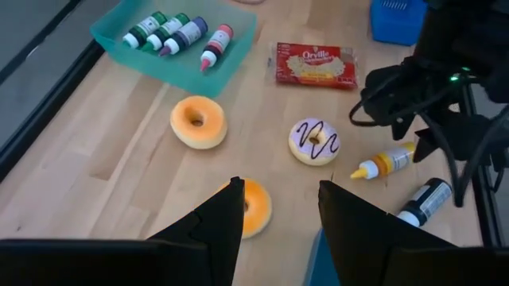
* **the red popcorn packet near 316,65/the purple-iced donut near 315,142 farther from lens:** The red popcorn packet.
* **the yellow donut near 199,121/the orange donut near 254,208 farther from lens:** The yellow donut.
